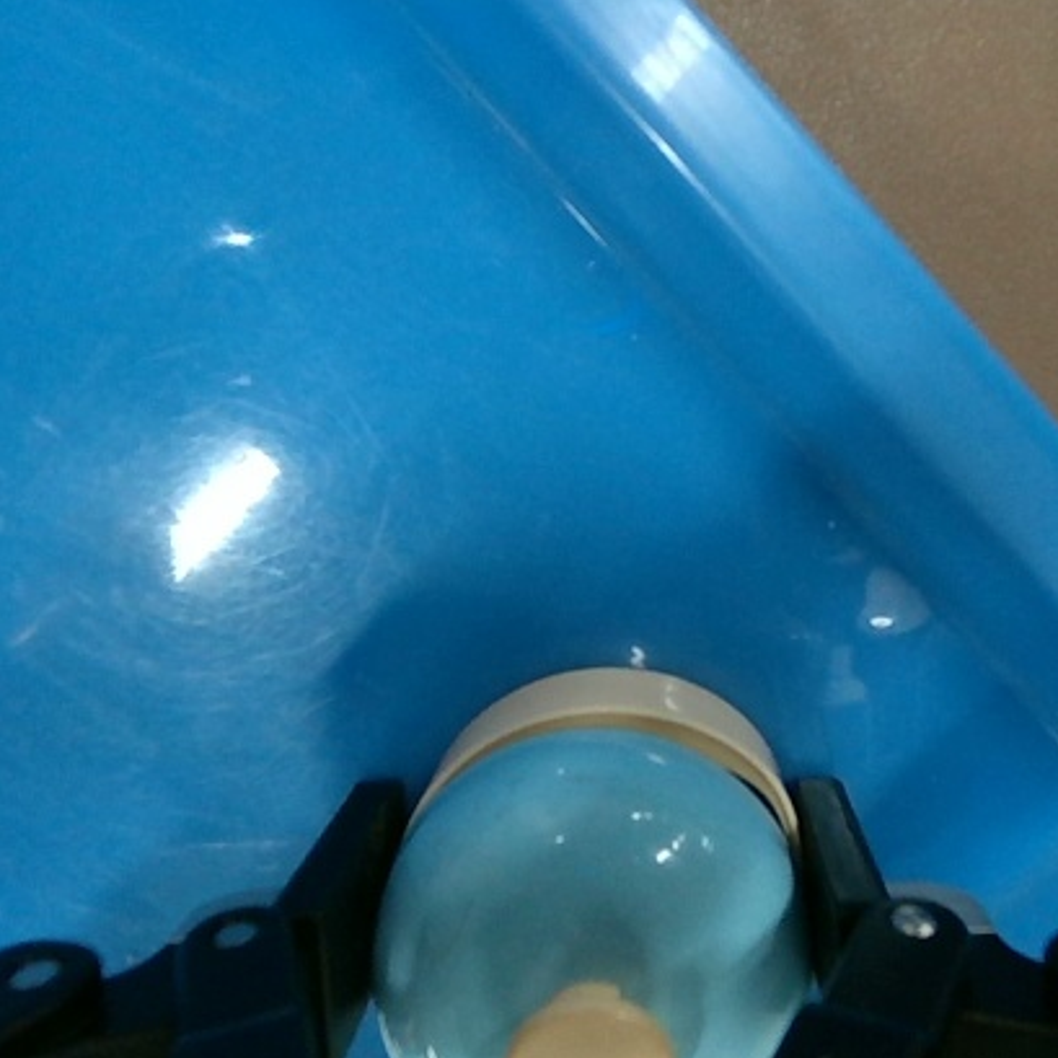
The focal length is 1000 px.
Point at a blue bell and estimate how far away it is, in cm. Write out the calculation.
Location: (596, 909)
Edge pixels: (394, 870), (795, 870)
Span in pixels = 795 - 394 = 401 px
Real span: about 5.2 cm
Distance from the camera = focal length * real span / span in pixels = 1000 * 5.2 / 401 = 13.0 cm
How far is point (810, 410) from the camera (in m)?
0.129
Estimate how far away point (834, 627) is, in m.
0.146
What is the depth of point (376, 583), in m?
0.145
